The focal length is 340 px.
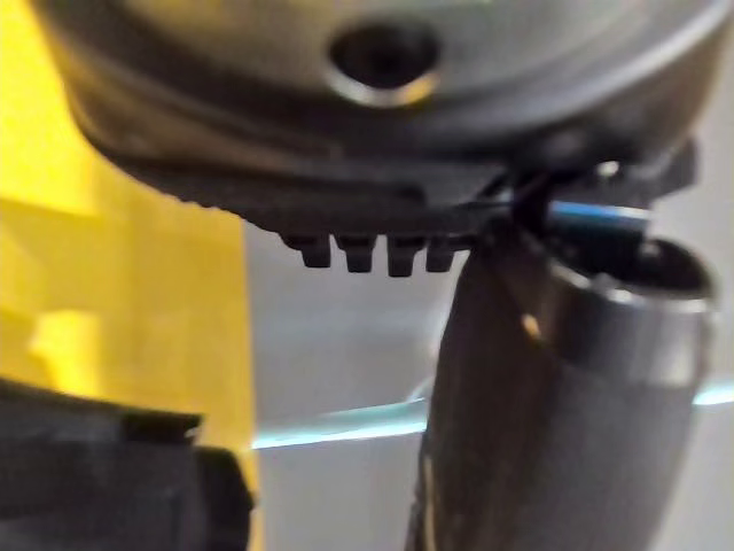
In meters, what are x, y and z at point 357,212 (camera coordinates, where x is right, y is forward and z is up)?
(-0.005, 0.064, 0.015)

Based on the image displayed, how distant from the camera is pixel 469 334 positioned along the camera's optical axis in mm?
61

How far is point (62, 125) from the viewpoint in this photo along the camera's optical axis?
163 millimetres

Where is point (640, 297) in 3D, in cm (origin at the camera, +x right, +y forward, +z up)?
(3.3, 4.4, -0.1)

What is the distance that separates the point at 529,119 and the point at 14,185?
0.647 ft

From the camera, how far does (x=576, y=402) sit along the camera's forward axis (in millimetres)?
48

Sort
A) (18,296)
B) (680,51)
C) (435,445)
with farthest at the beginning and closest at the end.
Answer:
(18,296) > (435,445) > (680,51)

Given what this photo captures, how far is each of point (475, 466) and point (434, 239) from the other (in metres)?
0.055

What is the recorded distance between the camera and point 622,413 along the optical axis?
0.155 ft

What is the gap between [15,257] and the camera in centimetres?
13.6

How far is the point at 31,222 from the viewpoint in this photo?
0.144 m

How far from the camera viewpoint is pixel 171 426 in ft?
0.356

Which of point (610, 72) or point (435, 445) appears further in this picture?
point (435, 445)

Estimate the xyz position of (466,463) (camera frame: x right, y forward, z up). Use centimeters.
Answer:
(1.5, 6.3, -3.1)

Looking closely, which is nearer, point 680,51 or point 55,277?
point 680,51

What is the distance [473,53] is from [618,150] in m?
0.026

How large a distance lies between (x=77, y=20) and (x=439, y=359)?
0.250ft

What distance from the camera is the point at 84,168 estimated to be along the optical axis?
0.568 ft

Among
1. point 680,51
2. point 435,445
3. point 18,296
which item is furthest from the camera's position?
point 18,296

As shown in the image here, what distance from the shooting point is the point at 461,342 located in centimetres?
6.3

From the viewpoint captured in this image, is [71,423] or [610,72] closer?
[610,72]

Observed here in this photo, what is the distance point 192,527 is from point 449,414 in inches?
3.85

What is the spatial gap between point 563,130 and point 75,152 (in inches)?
8.73
